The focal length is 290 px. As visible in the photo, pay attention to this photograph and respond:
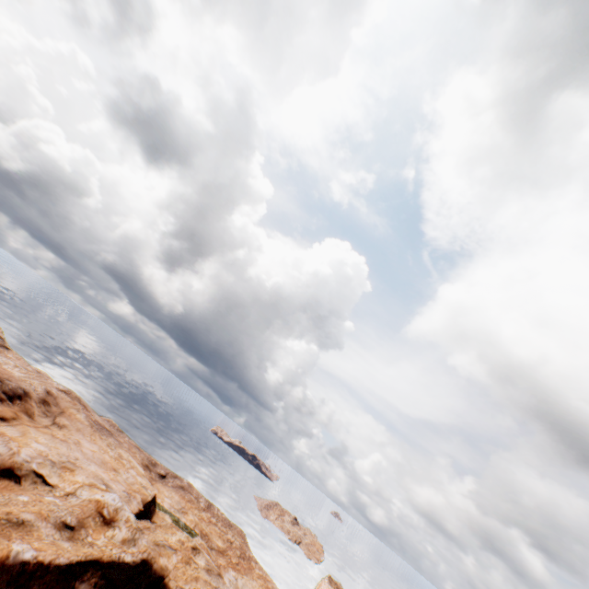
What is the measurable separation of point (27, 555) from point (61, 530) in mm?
2957

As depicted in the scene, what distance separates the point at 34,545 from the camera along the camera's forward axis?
51.0 ft

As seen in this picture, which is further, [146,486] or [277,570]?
[277,570]

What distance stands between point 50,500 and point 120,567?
6288mm

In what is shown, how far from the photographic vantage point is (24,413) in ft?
80.8

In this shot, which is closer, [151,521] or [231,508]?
[151,521]

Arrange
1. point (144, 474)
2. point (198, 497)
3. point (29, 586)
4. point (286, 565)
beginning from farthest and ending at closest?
point (286, 565) > point (198, 497) > point (144, 474) > point (29, 586)

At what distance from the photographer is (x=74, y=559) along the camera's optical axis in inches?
643

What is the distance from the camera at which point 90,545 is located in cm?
1811

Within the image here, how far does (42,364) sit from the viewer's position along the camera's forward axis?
73.9 metres

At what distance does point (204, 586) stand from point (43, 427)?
1879cm

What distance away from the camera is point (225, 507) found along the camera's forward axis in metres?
75.9

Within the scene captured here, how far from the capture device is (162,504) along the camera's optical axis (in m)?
35.7

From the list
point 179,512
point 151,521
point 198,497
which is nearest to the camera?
point 151,521

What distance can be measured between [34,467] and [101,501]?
525 cm

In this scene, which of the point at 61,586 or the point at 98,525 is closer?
the point at 61,586

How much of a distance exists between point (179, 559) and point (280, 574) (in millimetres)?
57631

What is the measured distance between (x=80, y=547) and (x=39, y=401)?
15421 millimetres

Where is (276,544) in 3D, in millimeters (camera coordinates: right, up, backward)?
(-4765, -66337, -78188)

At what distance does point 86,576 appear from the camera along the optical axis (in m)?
16.4

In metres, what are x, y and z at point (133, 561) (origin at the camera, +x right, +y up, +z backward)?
(-10.38, -17.28, -19.03)

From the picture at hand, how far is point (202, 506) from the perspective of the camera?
42969 mm

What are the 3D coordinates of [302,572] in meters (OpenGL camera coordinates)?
(1.94, -69.07, -73.06)
